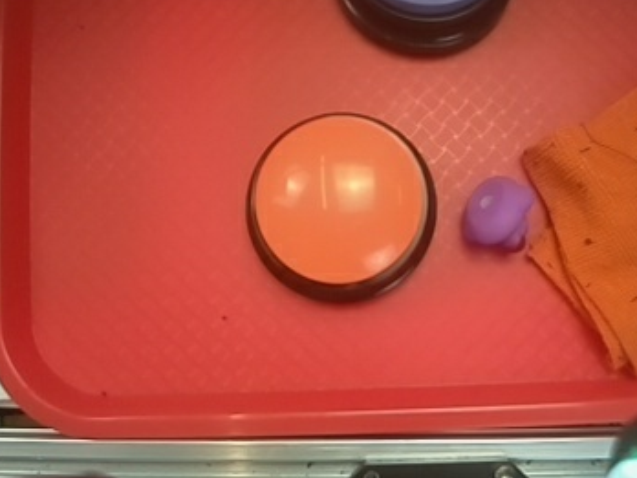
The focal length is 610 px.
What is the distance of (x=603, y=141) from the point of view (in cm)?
26.6

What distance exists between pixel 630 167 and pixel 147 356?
236 millimetres

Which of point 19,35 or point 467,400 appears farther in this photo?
point 19,35

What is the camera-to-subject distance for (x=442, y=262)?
0.924ft

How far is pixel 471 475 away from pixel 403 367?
0.057 meters

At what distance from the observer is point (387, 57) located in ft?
0.976

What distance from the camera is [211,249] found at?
0.290m

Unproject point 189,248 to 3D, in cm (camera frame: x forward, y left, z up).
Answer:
(29.1, 6.1, -0.4)

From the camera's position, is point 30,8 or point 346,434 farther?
point 30,8

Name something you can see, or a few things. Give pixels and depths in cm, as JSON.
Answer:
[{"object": "orange button", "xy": [341, 202], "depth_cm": 25.6}]

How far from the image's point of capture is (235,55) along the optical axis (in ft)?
0.993

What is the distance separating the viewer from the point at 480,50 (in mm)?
295

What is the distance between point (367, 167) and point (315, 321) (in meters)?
0.076

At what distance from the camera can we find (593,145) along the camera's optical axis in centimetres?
26.0

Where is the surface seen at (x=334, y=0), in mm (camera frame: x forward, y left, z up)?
(303, -7, 116)

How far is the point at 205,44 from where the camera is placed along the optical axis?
30.4 centimetres

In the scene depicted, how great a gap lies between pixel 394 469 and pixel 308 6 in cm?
22.3
